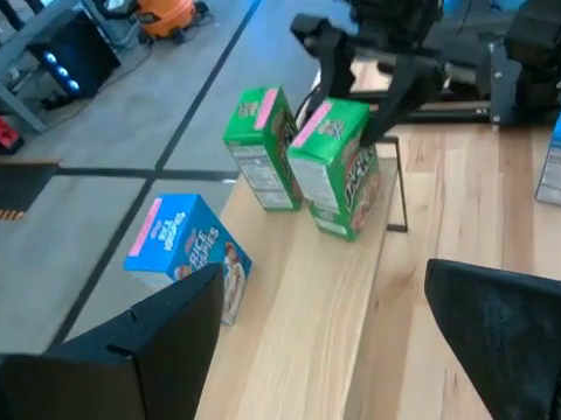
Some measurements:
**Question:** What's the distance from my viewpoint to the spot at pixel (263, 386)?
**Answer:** 32.7 cm.

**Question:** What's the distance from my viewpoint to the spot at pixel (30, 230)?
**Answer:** 228.4 cm.

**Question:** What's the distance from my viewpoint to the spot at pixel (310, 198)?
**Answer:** 36.0 cm.

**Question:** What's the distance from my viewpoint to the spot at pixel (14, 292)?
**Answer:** 201.3 cm.

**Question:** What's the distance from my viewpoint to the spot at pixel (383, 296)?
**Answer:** 49.3 cm.

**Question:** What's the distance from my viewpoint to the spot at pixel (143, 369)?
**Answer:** 6.1 cm.

